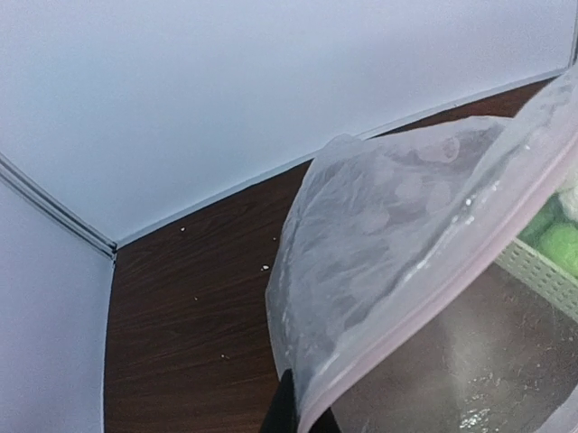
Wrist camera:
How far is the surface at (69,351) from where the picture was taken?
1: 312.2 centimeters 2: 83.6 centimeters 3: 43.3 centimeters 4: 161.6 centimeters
3: 43.3 centimeters
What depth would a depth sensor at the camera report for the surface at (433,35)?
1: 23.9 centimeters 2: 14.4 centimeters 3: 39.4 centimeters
3: 39.4 centimeters
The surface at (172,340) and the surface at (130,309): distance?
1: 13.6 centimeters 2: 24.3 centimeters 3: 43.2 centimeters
1: 13.6 centimeters
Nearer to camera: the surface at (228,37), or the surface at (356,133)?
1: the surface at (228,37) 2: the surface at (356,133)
1: the surface at (228,37)
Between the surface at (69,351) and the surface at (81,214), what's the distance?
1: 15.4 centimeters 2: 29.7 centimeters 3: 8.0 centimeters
2: 29.7 centimeters
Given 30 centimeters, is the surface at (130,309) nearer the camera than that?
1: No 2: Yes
1: No
